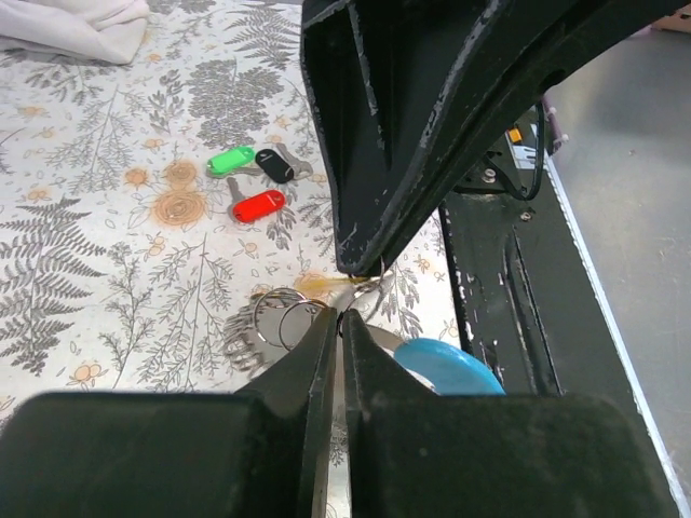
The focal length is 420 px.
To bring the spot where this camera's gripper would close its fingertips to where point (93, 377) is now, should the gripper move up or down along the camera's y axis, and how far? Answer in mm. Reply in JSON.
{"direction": "down", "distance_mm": 58}

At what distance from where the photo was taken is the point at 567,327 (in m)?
0.333

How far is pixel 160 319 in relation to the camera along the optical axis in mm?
307

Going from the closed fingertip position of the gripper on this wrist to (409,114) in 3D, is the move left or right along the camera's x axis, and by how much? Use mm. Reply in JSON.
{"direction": "right", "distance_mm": 21}

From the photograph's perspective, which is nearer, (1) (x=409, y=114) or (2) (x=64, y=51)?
(1) (x=409, y=114)

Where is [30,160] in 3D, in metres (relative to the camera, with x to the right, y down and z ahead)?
(-0.289, -0.095, 0.377)

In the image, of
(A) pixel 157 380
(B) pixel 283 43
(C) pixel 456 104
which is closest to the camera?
(C) pixel 456 104

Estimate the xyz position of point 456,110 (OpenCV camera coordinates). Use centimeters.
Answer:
(2.7, -3.9, 10.5)

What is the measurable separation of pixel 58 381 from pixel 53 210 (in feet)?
0.503

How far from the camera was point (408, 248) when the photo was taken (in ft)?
1.198

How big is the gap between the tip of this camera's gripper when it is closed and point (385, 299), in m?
0.190

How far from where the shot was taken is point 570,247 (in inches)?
14.90

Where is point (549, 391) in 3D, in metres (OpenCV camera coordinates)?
(0.147, 0.093, 0.304)

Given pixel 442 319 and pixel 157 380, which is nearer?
pixel 157 380

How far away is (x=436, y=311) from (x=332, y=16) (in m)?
0.251

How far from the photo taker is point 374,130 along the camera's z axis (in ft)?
0.405

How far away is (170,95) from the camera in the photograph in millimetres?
444

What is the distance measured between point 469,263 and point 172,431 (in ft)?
1.146

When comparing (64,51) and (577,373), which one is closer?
(577,373)

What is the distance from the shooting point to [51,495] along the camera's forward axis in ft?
0.097

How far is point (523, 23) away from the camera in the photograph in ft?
0.304

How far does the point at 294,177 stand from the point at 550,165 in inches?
10.52

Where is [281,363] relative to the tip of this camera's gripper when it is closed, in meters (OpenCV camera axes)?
(-0.011, 0.004, -0.054)

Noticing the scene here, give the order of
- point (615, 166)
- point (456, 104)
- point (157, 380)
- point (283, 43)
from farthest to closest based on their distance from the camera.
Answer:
point (283, 43), point (615, 166), point (157, 380), point (456, 104)

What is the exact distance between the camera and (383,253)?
0.134 m

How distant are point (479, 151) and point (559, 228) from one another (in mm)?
311

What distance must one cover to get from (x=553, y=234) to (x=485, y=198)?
70mm
